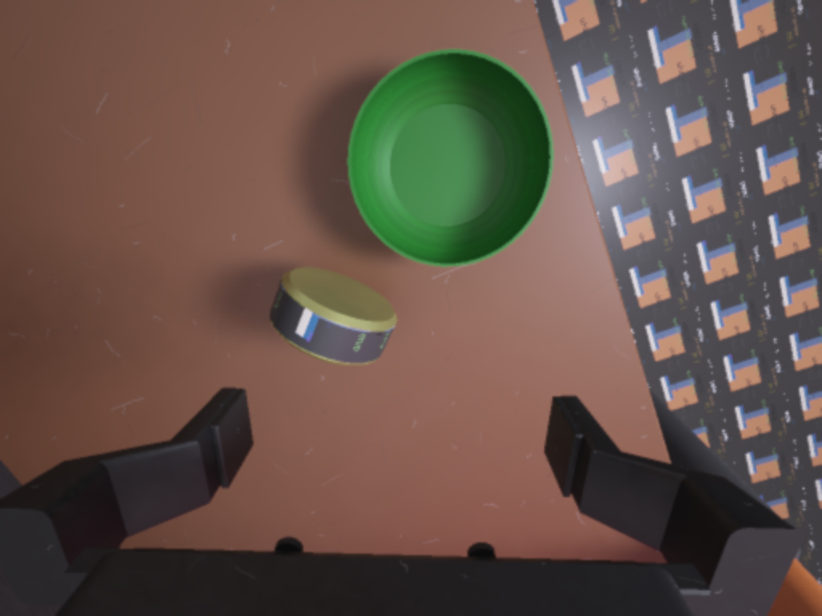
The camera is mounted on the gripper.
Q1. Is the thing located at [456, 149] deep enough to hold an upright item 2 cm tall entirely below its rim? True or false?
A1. True.

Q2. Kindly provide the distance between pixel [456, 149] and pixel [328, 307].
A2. About 14 cm.

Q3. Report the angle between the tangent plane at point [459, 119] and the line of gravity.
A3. About 90 degrees.

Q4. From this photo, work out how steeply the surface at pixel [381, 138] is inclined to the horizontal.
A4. About 45 degrees.

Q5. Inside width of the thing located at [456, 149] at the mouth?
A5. About 12 cm.

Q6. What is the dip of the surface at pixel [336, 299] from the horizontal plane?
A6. About 90 degrees.

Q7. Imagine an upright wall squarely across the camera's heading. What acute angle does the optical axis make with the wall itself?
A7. About 18 degrees.

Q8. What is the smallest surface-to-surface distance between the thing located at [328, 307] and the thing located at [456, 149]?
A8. About 4 cm.

